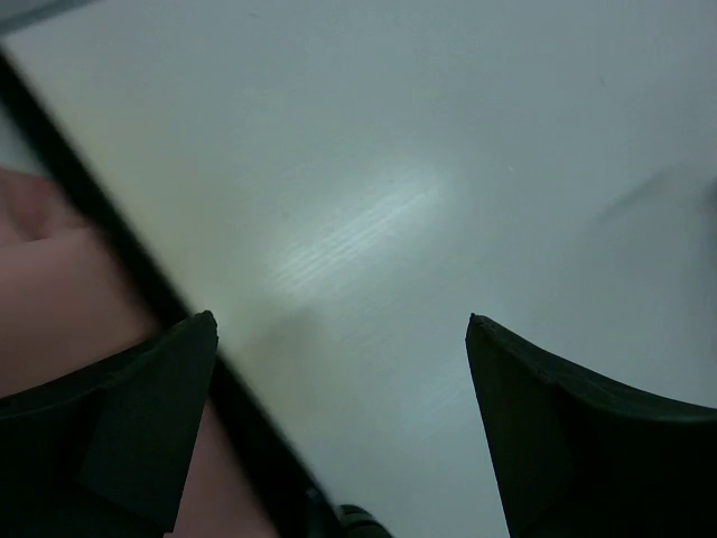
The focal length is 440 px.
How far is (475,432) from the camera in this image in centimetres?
34.4

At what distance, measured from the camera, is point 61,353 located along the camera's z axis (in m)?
0.153

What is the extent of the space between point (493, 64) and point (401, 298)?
209 millimetres

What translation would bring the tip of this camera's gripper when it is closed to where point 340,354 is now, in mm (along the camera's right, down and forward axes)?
(-10, 43, 166)

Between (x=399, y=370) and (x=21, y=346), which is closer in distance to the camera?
(x=21, y=346)

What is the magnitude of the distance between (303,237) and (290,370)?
9.3 centimetres

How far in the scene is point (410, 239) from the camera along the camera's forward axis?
33.3 centimetres

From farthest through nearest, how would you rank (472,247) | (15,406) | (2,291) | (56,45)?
(472,247) > (56,45) > (2,291) > (15,406)

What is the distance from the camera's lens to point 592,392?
7.9 centimetres

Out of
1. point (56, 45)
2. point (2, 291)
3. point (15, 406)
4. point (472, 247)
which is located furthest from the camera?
point (472, 247)

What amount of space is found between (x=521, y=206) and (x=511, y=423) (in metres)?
0.287

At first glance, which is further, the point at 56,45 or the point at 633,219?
the point at 633,219

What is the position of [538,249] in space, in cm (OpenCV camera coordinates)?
(14.6, -1.7, 36.5)

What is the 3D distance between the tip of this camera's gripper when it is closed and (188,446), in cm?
5.9

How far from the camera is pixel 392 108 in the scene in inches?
13.11

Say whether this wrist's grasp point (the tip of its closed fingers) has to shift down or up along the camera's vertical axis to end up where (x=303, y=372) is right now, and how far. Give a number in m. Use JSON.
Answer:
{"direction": "down", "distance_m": 0.054}

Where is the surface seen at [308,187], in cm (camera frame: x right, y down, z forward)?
(-3.8, -5.8, 31.2)

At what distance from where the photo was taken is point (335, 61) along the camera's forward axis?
12.65 inches

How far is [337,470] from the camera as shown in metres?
0.312

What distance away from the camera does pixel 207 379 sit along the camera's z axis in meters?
0.140

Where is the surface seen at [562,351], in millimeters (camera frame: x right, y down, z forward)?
(169, 69, 369)

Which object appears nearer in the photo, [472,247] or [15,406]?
[15,406]

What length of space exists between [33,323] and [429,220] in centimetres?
25.7

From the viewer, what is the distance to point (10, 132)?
26.2cm

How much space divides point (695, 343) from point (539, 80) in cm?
28.7

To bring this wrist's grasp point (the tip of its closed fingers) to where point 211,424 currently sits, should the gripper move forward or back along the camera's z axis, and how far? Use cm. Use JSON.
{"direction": "forward", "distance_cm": 3.9}

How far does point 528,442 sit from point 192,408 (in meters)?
0.090
